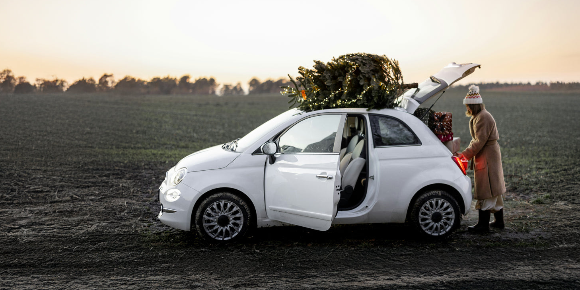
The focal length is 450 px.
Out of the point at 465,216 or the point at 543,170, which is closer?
the point at 465,216

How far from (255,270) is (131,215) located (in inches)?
126

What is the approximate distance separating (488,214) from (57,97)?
49565 mm

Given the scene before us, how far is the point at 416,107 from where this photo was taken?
20.9 feet

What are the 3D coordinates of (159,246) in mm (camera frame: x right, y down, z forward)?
(-1697, 1311, 5733)

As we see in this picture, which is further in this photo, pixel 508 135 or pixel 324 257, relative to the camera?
pixel 508 135

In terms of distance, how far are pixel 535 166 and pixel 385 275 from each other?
36.6 feet

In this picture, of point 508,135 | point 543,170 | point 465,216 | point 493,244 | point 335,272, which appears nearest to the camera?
point 335,272

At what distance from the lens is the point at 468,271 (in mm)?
5132

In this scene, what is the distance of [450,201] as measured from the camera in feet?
19.8

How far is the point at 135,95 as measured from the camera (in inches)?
2388

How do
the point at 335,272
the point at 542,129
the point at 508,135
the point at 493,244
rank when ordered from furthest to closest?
1. the point at 542,129
2. the point at 508,135
3. the point at 493,244
4. the point at 335,272

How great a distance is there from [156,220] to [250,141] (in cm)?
230

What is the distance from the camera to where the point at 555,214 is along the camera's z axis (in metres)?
7.85

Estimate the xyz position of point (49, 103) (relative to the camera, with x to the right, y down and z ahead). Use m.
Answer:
(-23.28, -4.00, 42.04)

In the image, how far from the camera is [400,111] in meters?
6.17

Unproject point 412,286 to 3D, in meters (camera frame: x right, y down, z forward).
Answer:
(1.25, 1.46, 4.69)

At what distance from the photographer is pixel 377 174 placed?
5.86m

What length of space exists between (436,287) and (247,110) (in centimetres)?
4978

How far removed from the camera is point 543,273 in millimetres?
5092

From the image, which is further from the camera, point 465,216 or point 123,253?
point 465,216

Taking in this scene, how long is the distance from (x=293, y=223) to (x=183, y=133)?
2185cm

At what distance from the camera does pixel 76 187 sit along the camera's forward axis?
9.68 meters
